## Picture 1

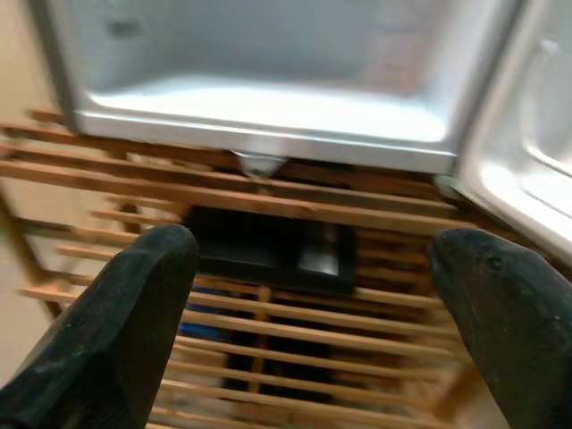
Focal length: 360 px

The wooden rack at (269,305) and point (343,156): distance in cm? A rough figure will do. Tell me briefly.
Estimated: 21 cm.
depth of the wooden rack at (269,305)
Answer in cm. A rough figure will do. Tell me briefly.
About 46 cm.
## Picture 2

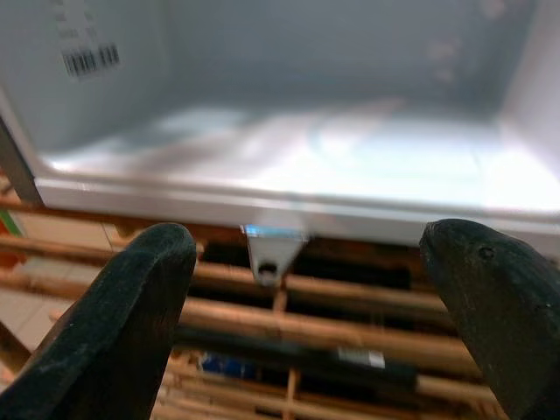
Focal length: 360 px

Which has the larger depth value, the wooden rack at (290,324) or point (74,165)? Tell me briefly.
Point (74,165) is further away.
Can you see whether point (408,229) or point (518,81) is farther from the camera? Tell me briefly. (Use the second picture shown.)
point (518,81)
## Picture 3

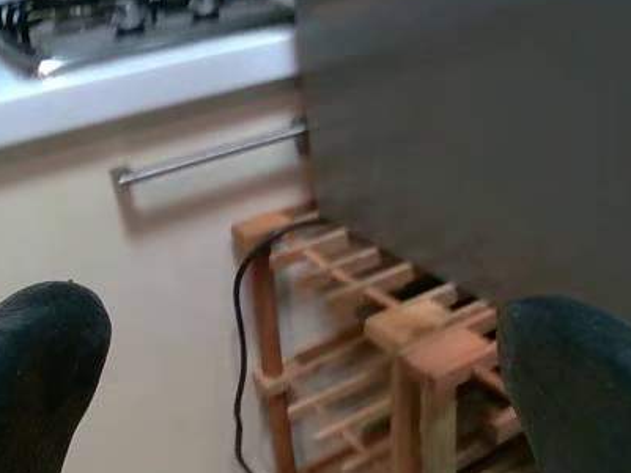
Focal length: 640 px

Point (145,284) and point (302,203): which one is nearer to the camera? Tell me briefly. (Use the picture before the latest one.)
The nearer one is point (145,284).
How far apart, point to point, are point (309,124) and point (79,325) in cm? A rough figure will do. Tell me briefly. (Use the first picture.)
Looks like 33 cm.
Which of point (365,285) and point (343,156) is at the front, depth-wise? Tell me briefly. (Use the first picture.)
It's point (343,156).
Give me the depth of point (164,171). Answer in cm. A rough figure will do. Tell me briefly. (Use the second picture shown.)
25 cm or so.
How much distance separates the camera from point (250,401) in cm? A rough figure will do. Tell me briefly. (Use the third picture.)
Its depth is about 71 cm.
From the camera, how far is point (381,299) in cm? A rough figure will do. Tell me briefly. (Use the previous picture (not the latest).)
Close to 21 cm.
